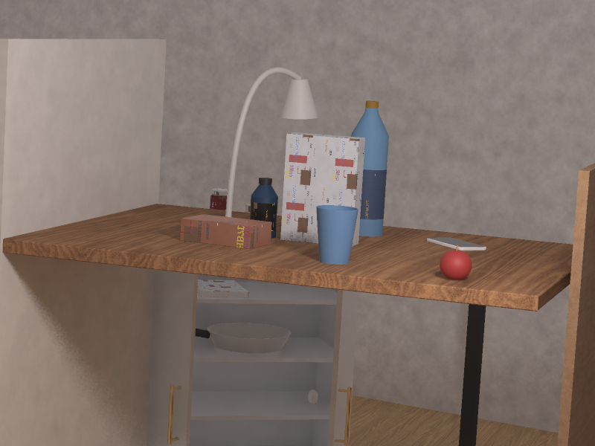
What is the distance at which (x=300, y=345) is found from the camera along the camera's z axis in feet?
16.351

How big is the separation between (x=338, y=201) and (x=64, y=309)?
0.682 m

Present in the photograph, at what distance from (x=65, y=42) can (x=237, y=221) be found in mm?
556

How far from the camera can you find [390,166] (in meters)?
6.489

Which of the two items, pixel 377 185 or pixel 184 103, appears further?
pixel 184 103

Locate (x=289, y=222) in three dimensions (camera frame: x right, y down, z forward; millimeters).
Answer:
(-17, -1, 3854)

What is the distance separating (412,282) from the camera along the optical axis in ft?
11.039

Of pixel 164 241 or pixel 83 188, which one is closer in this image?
pixel 164 241

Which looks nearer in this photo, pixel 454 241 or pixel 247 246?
pixel 247 246

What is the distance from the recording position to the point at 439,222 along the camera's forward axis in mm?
6407

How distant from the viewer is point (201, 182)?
22.695 ft

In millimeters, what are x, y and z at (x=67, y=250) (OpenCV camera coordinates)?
(-477, 56, 3587)

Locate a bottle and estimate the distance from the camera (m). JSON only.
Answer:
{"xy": [372, 170], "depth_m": 3.997}

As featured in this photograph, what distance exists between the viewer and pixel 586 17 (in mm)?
6060

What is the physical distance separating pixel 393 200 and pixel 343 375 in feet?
6.404

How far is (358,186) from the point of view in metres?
3.824

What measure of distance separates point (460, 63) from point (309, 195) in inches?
102.19

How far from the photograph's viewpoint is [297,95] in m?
4.058
